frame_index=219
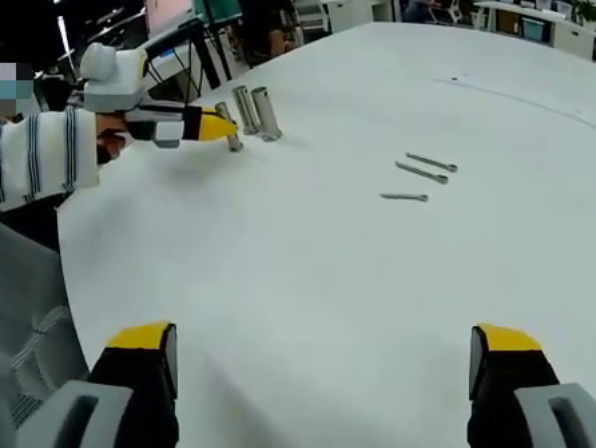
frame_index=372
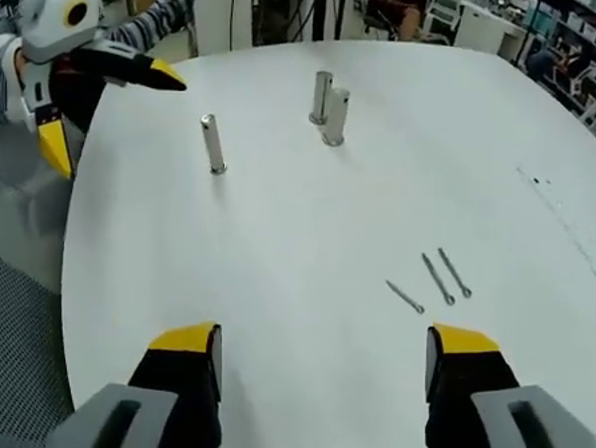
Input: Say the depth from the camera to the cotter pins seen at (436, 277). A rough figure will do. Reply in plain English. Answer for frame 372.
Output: The cotter pins seen at (436, 277) are at a depth of 22 centimetres.
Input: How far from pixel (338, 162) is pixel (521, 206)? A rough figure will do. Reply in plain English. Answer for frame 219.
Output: The distance of pixel (521, 206) from pixel (338, 162) is about 18 centimetres.
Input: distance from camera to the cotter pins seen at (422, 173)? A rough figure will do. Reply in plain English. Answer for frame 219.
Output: Measured from the camera, the cotter pins seen at (422, 173) are 23 centimetres away.
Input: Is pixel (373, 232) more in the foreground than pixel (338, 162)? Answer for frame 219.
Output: yes
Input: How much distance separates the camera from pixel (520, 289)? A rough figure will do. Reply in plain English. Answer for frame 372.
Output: The estimated depth of pixel (520, 289) from the camera is 21 centimetres.
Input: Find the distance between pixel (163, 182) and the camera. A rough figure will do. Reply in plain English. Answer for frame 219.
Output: The depth at pixel (163, 182) is 34 centimetres.
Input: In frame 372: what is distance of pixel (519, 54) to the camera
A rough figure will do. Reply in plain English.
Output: Pixel (519, 54) sits 213 centimetres from the camera.
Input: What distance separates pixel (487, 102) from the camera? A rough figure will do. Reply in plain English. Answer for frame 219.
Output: The camera is separated from pixel (487, 102) by 30 centimetres.
